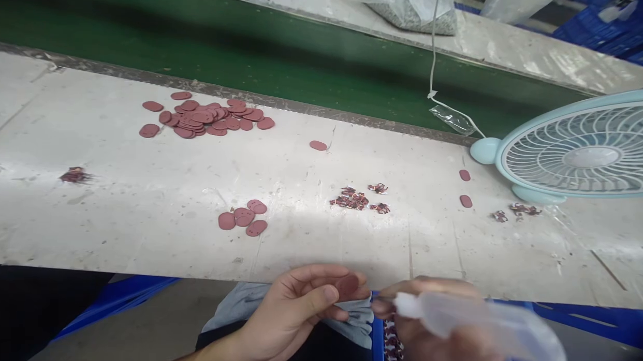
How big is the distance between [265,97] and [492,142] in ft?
1.607

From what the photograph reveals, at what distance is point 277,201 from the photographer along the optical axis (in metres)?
0.272

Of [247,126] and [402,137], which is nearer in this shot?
[247,126]

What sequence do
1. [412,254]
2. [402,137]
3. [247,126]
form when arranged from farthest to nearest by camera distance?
[402,137] > [247,126] > [412,254]

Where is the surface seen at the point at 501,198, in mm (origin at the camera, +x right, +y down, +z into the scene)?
(402, 54, 369)

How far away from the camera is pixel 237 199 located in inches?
10.35

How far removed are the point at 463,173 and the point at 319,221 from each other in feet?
1.168

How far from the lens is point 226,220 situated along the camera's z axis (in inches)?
9.67

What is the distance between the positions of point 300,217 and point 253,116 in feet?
0.880

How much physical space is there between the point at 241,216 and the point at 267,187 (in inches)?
2.89

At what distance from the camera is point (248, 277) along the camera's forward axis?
0.225 m

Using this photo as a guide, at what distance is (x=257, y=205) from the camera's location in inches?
10.28

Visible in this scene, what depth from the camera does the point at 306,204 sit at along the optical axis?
279 mm

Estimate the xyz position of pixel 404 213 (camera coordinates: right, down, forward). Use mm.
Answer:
(157, 85, 307)

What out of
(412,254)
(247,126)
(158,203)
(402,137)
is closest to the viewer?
(158,203)

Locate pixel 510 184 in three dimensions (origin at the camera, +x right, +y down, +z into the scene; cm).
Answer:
(43.8, 1.4, 38.4)

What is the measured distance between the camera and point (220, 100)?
320mm

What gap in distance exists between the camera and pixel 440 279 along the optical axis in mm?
140

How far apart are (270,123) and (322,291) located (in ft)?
1.168

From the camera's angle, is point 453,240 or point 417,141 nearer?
point 453,240

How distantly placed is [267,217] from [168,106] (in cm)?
32.1

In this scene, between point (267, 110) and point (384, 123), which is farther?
point (384, 123)

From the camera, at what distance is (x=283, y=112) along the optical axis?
33.8 centimetres
